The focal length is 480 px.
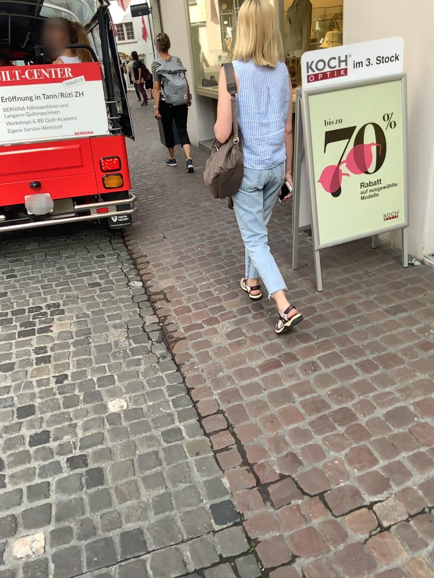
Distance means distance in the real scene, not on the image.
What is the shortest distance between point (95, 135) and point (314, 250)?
1.91 metres

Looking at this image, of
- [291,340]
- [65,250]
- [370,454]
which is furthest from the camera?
[65,250]

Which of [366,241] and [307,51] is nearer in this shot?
[307,51]

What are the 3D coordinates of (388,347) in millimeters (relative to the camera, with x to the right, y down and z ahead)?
(842, 317, 2336)

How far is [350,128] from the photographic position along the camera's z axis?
2.76 m

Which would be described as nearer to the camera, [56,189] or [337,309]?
[337,309]

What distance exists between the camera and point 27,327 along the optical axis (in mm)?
2865

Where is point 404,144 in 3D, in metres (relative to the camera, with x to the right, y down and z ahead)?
(1.16, -0.85, 2.94)

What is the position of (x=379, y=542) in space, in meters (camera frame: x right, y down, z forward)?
(0.52, 0.82, 1.52)

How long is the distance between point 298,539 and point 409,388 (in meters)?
0.85

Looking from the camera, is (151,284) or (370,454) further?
(151,284)

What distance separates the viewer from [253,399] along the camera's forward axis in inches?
85.6

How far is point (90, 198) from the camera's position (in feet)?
12.4

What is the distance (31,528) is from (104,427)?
1.65ft

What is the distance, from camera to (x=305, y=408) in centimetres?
207

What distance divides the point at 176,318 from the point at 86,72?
1.95 m

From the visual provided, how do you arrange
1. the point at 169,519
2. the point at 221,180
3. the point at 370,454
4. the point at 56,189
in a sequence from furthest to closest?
the point at 56,189 → the point at 221,180 → the point at 370,454 → the point at 169,519

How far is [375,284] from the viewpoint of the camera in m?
2.89

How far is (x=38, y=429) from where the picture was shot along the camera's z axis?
208 centimetres

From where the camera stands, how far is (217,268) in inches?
134

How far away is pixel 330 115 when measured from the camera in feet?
8.87

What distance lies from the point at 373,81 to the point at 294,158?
1.96 ft

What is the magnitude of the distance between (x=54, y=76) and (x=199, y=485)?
293 centimetres
